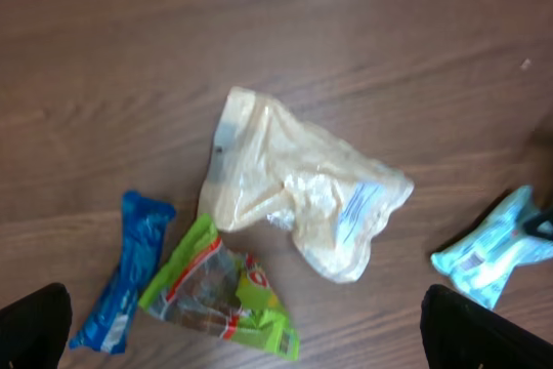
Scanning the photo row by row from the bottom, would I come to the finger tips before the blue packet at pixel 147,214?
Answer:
Yes.
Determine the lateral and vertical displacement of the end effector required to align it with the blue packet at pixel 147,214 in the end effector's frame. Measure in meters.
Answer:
The sideways and vertical offset from the gripper's axis to the blue packet at pixel 147,214 is 0.096 m to the left and 0.105 m down.
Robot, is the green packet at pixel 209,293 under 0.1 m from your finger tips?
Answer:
No
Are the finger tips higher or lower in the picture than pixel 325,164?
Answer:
The finger tips are lower in the picture.
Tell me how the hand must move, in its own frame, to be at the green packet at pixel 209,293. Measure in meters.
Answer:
Go 0.030 m to the left, 0.160 m down and 0.169 m forward.
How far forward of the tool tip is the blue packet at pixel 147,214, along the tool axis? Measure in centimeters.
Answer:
22.4 cm in the pointing direction.
